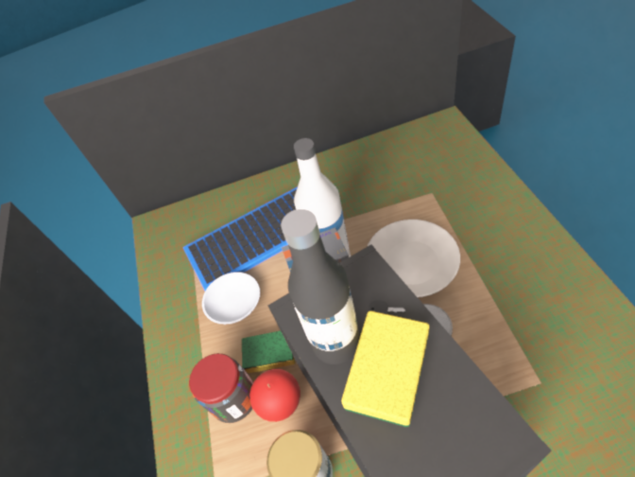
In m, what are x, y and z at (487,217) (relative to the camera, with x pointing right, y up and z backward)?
(0.344, 0.043, -0.921)

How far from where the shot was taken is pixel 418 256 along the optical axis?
885 mm

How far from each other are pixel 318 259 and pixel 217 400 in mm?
377

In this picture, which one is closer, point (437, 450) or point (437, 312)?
point (437, 450)

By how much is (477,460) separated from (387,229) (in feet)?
1.692

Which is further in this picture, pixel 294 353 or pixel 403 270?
pixel 403 270

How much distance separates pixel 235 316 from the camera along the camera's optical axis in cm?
87.2

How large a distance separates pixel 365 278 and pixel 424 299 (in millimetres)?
263

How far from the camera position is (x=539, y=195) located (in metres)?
1.850

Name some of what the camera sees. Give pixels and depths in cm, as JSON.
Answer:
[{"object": "sponge", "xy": [386, 368], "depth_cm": 50.8}, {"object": "keyboard", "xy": [241, 241], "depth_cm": 96.4}, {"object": "bowl", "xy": [231, 298], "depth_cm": 89.9}, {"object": "bottle", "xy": [319, 291], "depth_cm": 42.9}]

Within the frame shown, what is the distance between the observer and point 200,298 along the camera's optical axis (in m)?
0.916

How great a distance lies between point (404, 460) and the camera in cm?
47.2

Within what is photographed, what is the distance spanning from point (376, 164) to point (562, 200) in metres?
1.138

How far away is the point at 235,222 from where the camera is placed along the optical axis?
0.999m

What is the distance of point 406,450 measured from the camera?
0.478 meters

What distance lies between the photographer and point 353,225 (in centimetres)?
96.3

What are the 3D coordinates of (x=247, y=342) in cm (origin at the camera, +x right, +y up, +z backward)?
(-12.2, -18.1, -81.2)

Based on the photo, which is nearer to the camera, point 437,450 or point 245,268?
point 437,450
